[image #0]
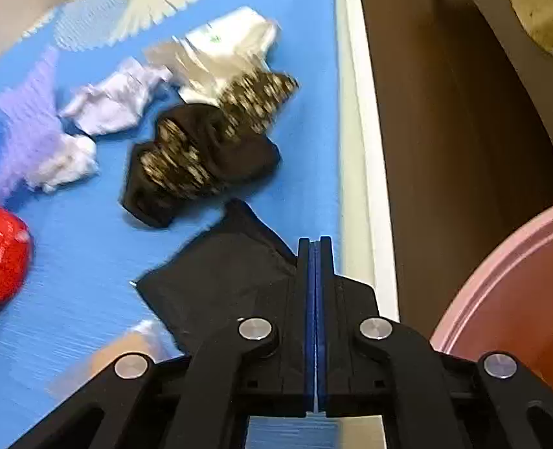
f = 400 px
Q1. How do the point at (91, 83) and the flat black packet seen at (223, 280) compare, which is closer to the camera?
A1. the flat black packet seen at (223, 280)

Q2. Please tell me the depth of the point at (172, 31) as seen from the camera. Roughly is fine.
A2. 0.33 m

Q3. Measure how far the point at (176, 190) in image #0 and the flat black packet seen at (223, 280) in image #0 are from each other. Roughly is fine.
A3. 0.05 m

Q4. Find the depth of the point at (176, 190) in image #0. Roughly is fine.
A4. 0.19 m

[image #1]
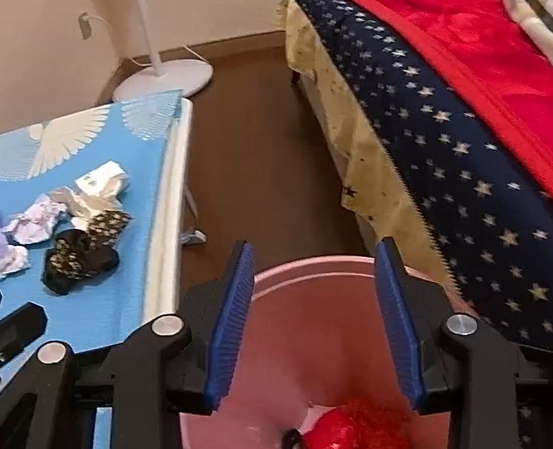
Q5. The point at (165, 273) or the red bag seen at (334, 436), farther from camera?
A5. the red bag seen at (334, 436)

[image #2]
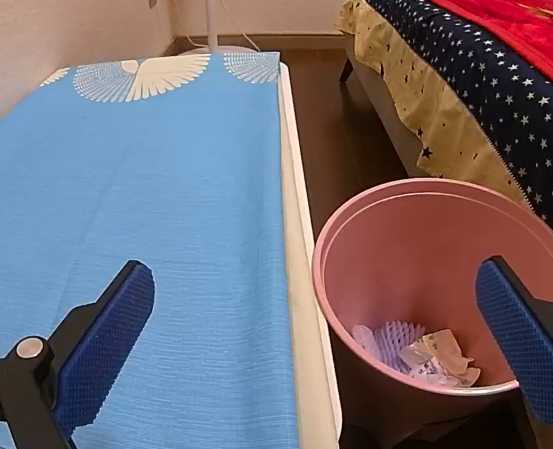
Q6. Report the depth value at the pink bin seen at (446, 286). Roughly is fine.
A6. 0.46 m

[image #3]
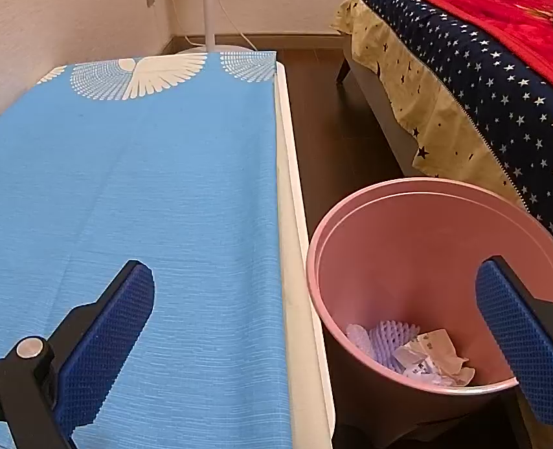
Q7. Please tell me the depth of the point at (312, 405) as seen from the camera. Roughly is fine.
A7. 0.23 m

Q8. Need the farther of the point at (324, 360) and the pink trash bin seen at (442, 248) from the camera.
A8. the pink trash bin seen at (442, 248)

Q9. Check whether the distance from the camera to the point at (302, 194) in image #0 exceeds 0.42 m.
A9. no

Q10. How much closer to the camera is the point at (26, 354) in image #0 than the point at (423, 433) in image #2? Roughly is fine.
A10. 0.24 m

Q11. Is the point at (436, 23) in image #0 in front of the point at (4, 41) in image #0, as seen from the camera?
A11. no

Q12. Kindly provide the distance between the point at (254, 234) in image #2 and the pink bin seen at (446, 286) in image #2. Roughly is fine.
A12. 0.27 m

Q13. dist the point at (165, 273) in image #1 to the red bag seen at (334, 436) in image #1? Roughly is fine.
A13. 0.29 m

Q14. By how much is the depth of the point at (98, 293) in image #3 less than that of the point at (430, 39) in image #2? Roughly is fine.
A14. 0.27 m

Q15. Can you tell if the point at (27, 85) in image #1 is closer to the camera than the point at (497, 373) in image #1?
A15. no

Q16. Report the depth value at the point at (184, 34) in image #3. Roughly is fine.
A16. 1.56 m

